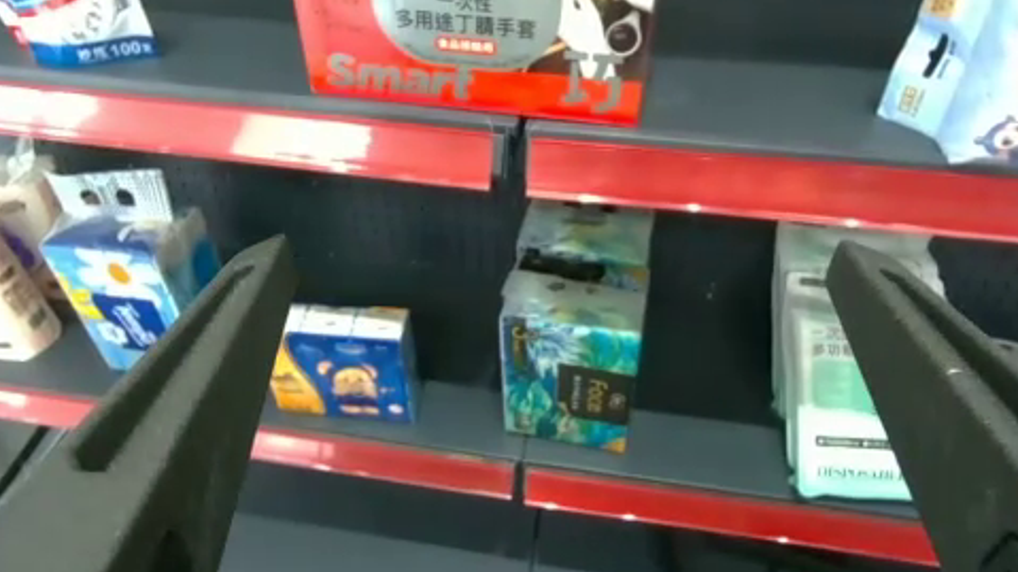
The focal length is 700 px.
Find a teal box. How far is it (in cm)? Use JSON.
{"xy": [134, 266], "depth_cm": 68.5}
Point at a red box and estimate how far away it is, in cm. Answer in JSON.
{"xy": [474, 1], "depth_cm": 43.8}
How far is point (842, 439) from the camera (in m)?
0.707
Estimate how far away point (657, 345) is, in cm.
87.0
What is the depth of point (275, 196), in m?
0.910
